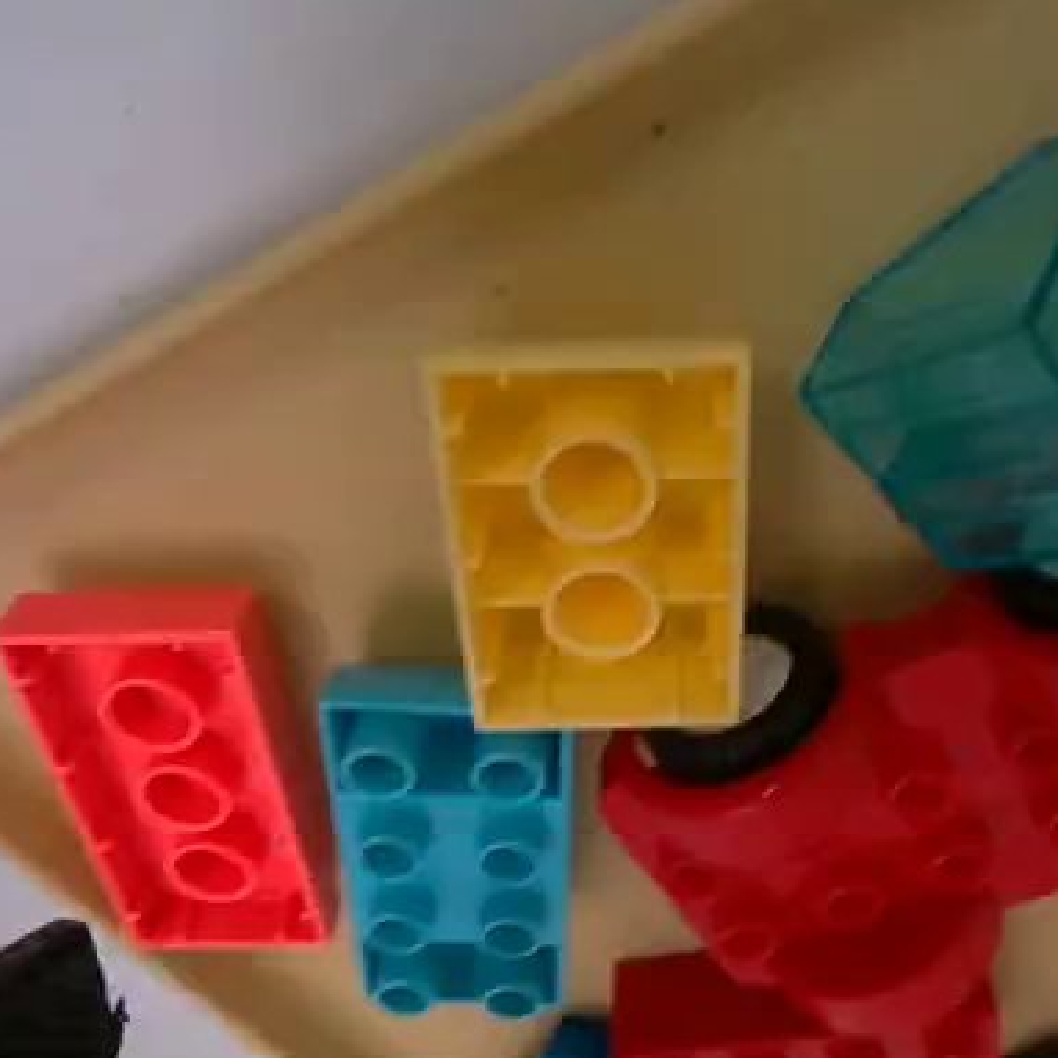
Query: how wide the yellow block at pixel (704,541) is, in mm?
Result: Approximately 32 mm.
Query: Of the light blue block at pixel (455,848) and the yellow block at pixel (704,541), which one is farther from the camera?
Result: The light blue block is the more distant one.
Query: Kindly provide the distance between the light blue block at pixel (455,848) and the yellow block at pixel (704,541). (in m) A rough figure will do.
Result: They're about 0.06 m apart.
